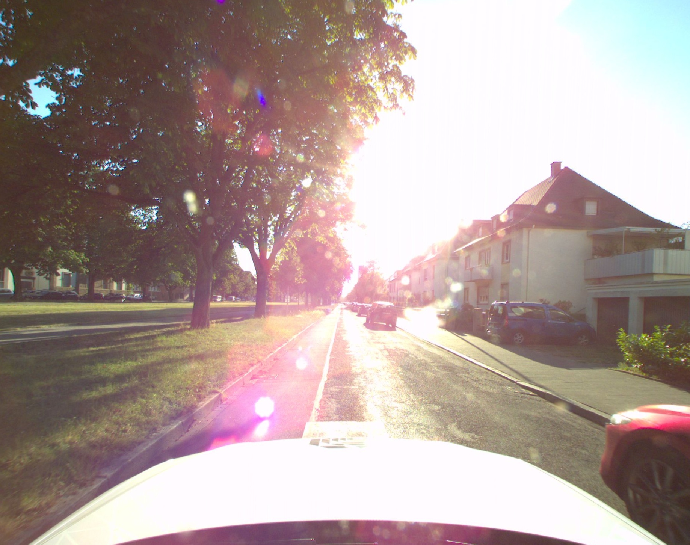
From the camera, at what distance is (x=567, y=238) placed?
24639mm

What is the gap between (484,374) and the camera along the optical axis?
923cm

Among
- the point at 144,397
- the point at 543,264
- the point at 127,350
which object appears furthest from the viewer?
the point at 543,264

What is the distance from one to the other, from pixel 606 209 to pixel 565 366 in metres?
20.6

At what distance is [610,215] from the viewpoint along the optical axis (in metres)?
25.2

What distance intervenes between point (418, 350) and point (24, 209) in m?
12.4

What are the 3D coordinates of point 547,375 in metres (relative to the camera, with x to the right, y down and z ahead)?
(5.05, 2.54, 9.06)

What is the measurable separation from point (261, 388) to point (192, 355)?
9.06ft

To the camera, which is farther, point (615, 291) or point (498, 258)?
point (498, 258)

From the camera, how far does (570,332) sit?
49.9ft

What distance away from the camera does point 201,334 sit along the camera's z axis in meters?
12.2

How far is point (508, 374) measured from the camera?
925 centimetres

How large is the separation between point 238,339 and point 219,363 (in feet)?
14.7

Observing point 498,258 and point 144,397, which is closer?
point 144,397

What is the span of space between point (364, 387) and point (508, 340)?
41.6 ft

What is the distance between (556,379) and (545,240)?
61.2 feet

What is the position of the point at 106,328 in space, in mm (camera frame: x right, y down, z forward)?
(-8545, 1978, 12671)

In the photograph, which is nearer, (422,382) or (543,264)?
(422,382)

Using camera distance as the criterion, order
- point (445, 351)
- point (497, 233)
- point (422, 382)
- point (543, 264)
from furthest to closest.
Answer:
point (497, 233)
point (543, 264)
point (445, 351)
point (422, 382)

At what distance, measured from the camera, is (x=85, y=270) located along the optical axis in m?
43.4

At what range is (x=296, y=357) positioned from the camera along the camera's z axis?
35.1ft

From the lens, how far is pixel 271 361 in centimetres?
987

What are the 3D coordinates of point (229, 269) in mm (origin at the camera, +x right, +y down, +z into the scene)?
(-24375, -512, 76418)
